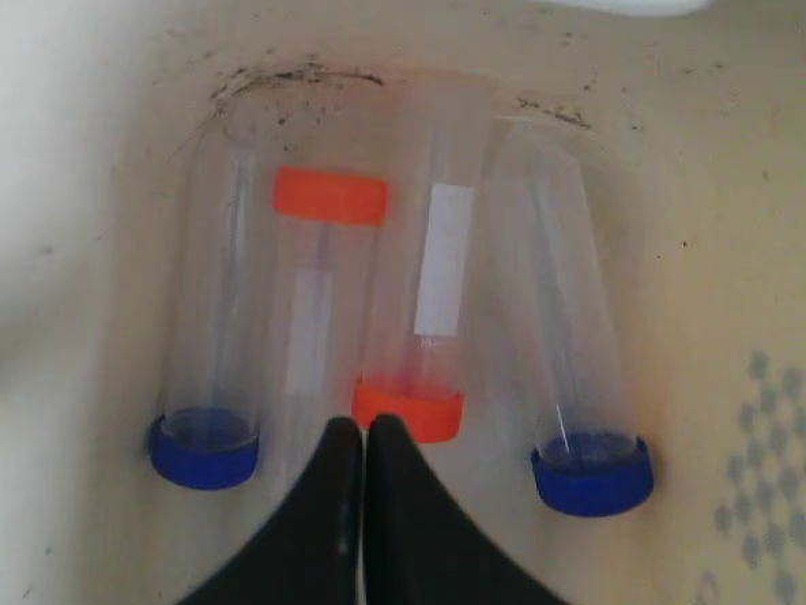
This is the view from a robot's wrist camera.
**I'm trying to aim at the orange cap at (347, 199) — tell me the sideways and up/down shift. In millimetres, please. Answer in a sentence.**
I'd say 4 millimetres left and 27 millimetres up.

**I'd like the distance from the camera to the orange cap at (347, 199). In millimetres, please. Answer in a sentence.**
It's roughly 198 millimetres from the lens.

